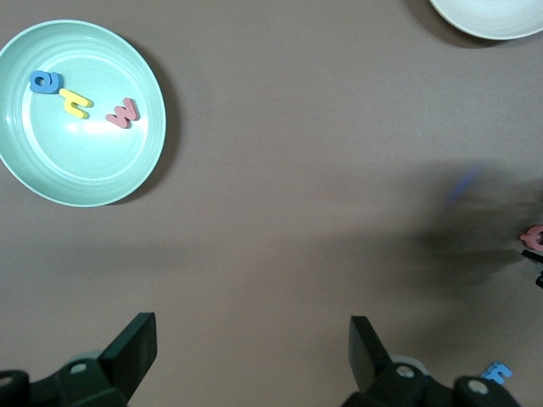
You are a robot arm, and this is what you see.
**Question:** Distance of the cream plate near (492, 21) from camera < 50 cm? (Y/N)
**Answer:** Y

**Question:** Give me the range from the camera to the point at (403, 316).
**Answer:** 43.0 cm

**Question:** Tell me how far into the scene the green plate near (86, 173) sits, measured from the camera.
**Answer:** 38.9 cm

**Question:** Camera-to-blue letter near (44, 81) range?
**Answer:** 37.1 cm

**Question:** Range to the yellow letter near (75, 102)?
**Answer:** 37.2 cm

